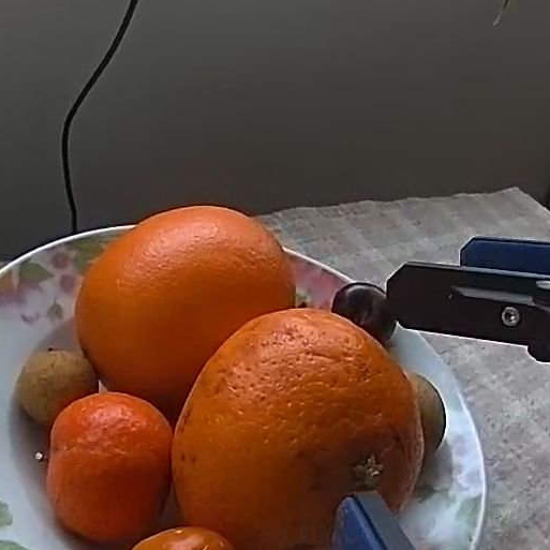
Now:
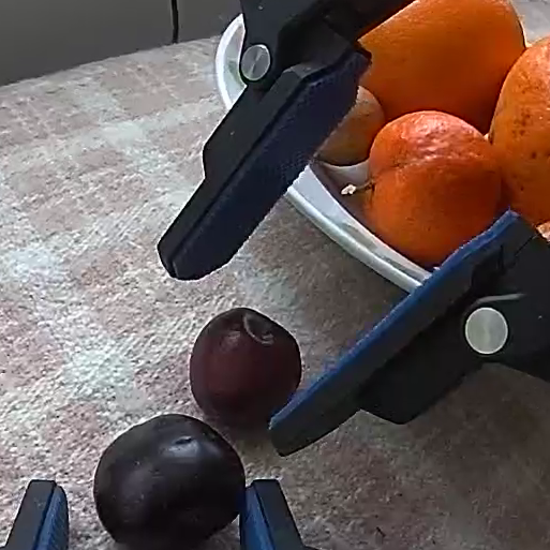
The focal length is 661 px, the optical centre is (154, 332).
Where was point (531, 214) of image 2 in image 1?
[184, 510]
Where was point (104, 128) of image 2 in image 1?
out of view
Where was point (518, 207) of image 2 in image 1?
[176, 500]
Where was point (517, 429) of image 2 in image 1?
out of view
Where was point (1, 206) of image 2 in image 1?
out of view
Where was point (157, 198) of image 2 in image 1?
out of view
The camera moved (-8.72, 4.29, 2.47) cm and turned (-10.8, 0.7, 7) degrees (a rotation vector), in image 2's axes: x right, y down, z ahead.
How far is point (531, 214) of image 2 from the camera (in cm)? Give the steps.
In image 1: (184, 510)
Lens distortion: too large to triangulate
Depth ≈ 14.7 cm
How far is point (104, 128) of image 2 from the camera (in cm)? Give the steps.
In image 1: out of view, so can't triangulate
Depth ≈ 20.7 cm
